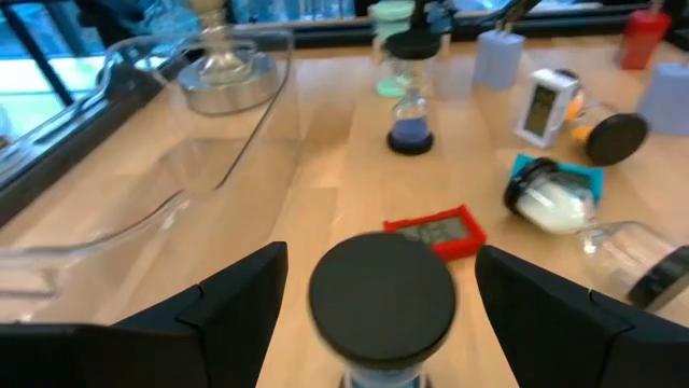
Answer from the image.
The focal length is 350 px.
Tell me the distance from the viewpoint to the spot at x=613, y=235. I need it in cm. 19.7 cm
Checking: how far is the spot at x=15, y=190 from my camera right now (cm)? 31.5 cm
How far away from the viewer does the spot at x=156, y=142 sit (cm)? 38.8 cm
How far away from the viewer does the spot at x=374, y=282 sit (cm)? 10.9 cm
